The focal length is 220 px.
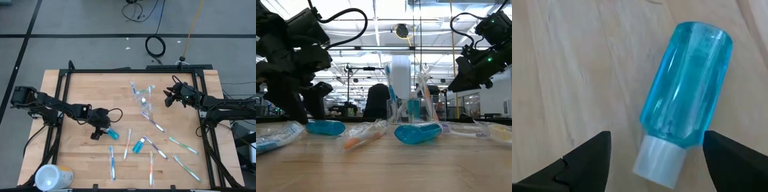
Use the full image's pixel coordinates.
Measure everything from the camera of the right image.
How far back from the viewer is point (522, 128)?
0.125 meters

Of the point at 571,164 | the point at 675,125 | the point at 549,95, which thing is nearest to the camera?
the point at 571,164

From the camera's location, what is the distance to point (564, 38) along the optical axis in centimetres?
14.3

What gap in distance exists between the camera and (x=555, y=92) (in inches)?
5.21

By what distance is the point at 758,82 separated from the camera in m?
0.139

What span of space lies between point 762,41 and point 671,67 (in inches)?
2.91

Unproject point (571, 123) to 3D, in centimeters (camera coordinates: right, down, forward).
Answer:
(-4.0, 1.6, 12.7)

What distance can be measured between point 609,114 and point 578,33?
2.32 inches

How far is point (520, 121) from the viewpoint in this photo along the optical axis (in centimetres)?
12.7

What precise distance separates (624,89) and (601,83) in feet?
0.048

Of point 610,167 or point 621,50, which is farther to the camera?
point 621,50

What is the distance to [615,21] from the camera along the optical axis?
0.148m

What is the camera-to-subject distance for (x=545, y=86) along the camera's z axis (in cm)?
13.3

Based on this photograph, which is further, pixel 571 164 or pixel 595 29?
pixel 595 29

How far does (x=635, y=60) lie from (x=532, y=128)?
0.075 meters

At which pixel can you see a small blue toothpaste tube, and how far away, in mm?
(688, 88), 114 mm

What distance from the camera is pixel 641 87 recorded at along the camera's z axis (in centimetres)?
13.5

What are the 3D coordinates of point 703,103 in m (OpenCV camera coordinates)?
(0.033, 0.004, 0.114)
